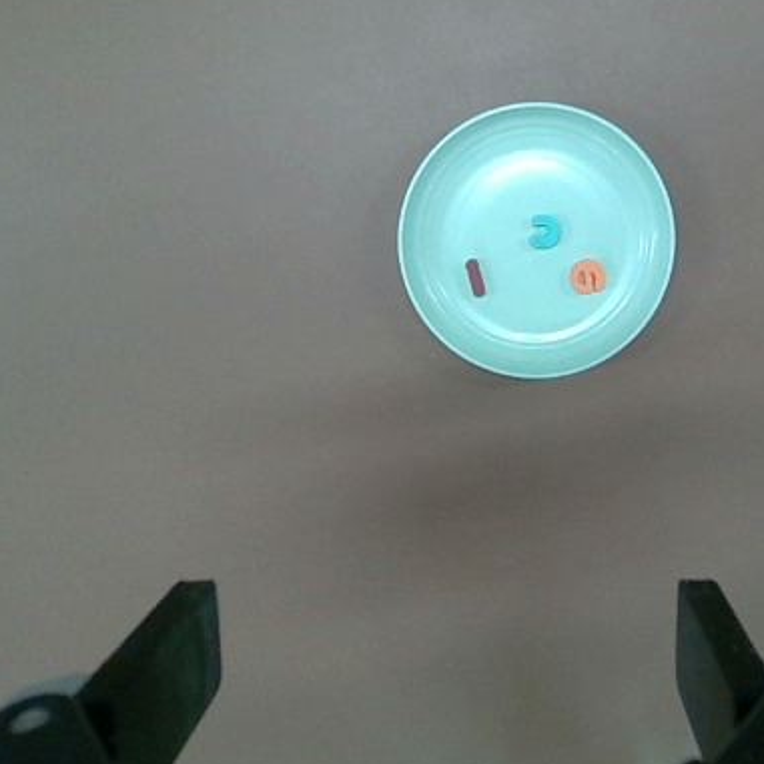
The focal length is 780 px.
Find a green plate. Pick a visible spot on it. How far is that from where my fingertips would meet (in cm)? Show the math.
Where the fingertips would meet: pixel (450, 597), depth ≈ 16.4 cm
Green plate: pixel (534, 151), depth ≈ 56.5 cm
Ahead = object depth - fingertip depth = 56.5 - 16.4 = 40.1 cm
Right of the fingertips ≈ 3.6 cm
Down from the fingertips ≈ -17.3 cm
Straight-line distance = √(ahead² + right² + down²) = √(40.1² + 3.6² + (-17.3)²) = 43.8 cm
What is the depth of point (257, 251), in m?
0.578
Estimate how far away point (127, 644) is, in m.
0.124
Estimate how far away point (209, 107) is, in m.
0.563
